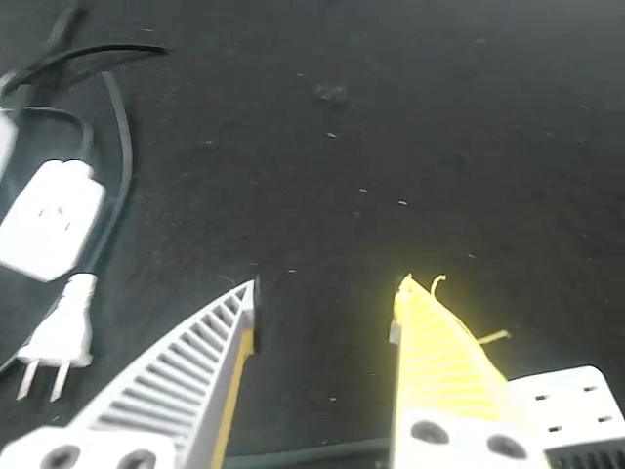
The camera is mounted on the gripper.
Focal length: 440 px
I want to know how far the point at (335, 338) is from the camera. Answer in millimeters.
204 mm.

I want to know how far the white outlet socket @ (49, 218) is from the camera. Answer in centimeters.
19.6 cm.

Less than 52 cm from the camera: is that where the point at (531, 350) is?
Yes.

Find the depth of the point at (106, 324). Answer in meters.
0.198 m.

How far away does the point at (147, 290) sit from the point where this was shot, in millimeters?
209 mm.

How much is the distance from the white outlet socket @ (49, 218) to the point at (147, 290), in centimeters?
5.3 cm.

